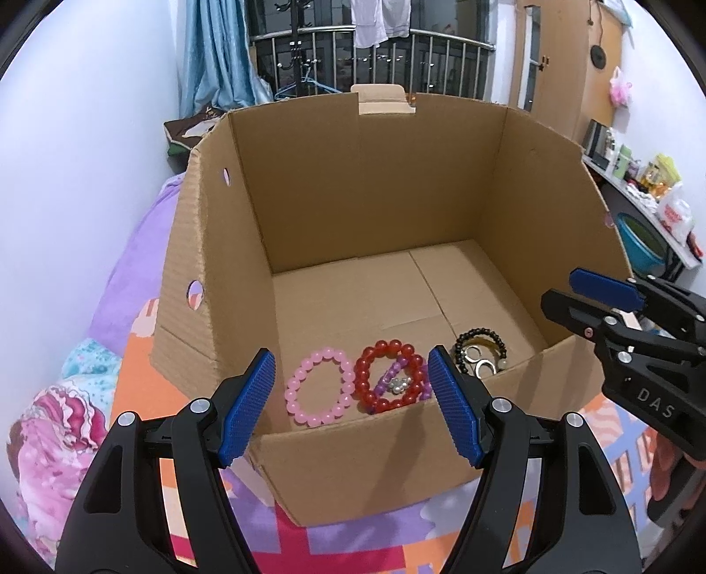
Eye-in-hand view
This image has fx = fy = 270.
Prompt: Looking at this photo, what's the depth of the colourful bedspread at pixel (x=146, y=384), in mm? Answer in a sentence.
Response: The z-distance from the camera to the colourful bedspread at pixel (x=146, y=384) is 224 millimetres.

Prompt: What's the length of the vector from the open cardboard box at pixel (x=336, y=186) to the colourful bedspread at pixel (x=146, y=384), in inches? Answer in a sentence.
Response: The colourful bedspread at pixel (x=146, y=384) lies at a distance from the open cardboard box at pixel (x=336, y=186) of about 11.6 inches.

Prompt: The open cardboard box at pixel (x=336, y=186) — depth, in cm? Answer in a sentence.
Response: Seen from the camera, the open cardboard box at pixel (x=336, y=186) lies at a depth of 25.3 centimetres.

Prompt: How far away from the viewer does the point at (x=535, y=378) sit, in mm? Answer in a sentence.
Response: The depth of the point at (x=535, y=378) is 123 millimetres.

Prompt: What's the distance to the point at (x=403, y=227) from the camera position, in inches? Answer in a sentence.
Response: In this image, the depth of the point at (x=403, y=227) is roughly 12.0 inches.

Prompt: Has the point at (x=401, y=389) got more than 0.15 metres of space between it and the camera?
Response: yes

